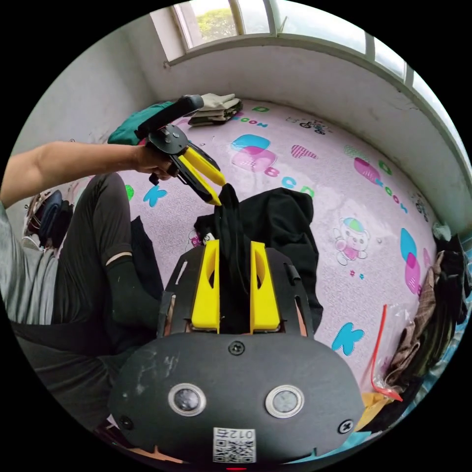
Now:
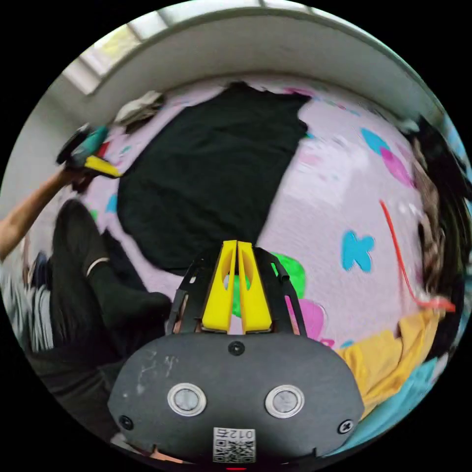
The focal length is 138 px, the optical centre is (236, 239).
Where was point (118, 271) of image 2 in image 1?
[139, 270]
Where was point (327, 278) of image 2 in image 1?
hidden
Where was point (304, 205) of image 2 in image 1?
[327, 292]
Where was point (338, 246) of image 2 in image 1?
[335, 332]
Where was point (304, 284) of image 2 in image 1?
hidden
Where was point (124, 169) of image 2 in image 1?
hidden
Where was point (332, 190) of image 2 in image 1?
[353, 286]
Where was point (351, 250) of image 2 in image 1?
[343, 337]
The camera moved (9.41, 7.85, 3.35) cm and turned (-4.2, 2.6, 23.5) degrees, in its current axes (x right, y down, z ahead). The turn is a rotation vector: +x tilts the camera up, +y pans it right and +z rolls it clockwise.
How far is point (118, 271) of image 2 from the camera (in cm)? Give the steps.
Match in image 1: (139, 270)
Lens distortion: too large to triangulate
Estimated depth: about 28.2 cm
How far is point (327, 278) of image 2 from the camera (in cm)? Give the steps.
Match in image 1: hidden, so can't triangulate
Estimated depth: about 21.5 cm
